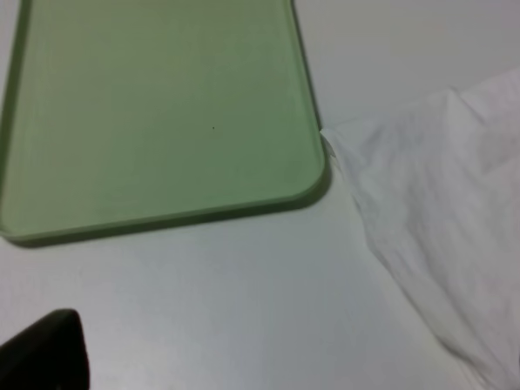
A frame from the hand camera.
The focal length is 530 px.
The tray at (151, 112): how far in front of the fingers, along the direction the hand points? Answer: 34.2 cm
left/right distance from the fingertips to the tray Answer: Left: 11.2 cm
